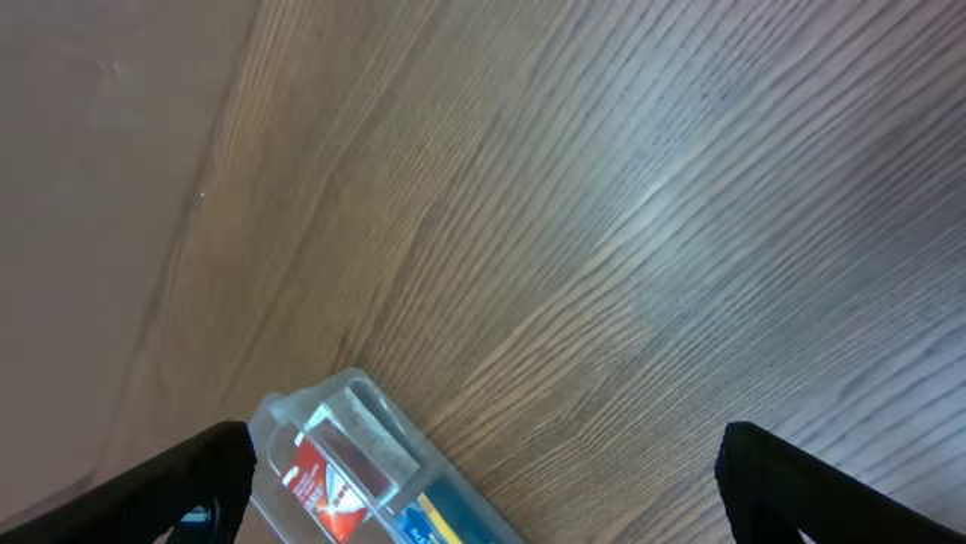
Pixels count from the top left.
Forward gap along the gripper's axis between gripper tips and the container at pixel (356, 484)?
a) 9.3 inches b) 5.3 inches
a) 9.3 inches

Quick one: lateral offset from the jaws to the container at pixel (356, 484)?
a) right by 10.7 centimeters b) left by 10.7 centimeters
b) left by 10.7 centimeters

